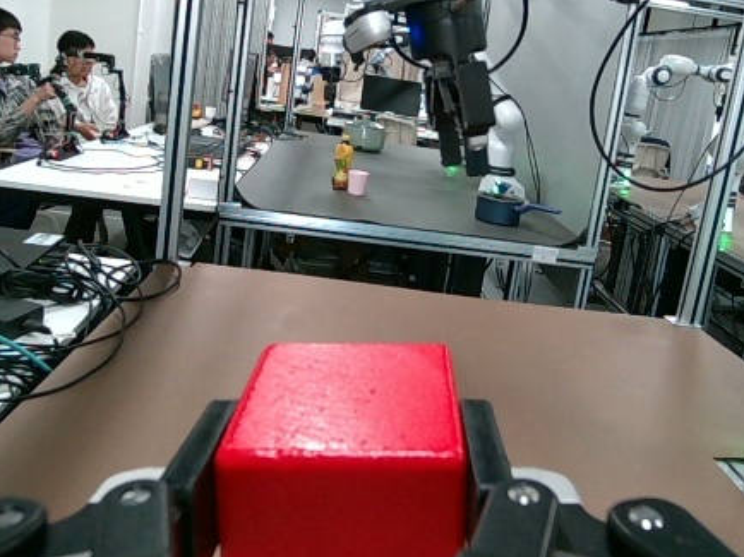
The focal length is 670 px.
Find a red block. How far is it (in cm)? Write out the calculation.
Position in the image: (340, 458)
Edge pixels: (216, 466), (465, 466)
Size in the image = 465 − 216 = 249 px
Actual size ≈ 4.7 cm
Distance = focal length × actual size / size in the image = 670 × 4.7 / 249 = 12.6 cm
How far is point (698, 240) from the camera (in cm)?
151.9
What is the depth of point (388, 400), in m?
0.140
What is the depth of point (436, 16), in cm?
66.1
